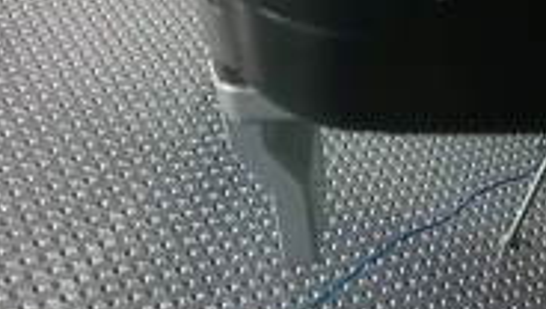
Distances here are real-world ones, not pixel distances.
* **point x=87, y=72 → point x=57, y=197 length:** 7 inches
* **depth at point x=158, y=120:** 33 inches
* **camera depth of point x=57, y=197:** 29 inches
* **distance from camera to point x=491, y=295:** 29 inches
